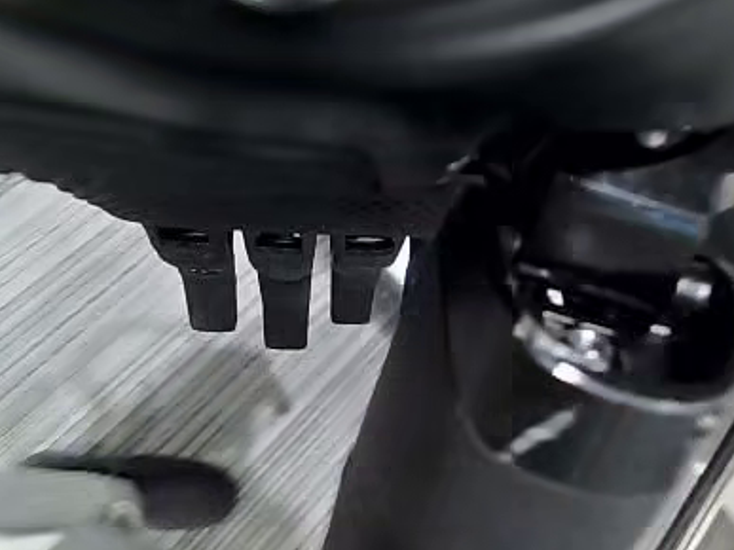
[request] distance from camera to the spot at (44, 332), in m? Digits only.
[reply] 0.576
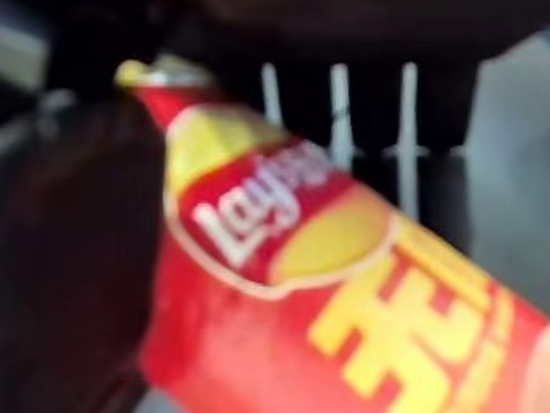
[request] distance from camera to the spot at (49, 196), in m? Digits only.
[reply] 0.070
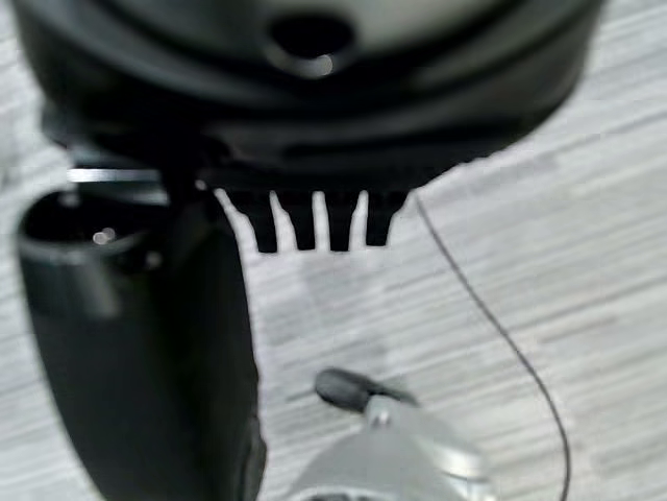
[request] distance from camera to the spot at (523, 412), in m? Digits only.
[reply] 0.588
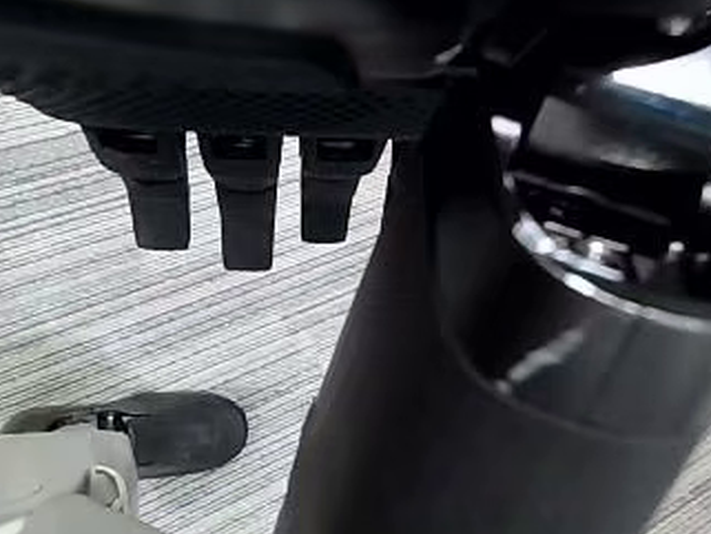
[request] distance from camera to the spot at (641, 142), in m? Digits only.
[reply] 0.077
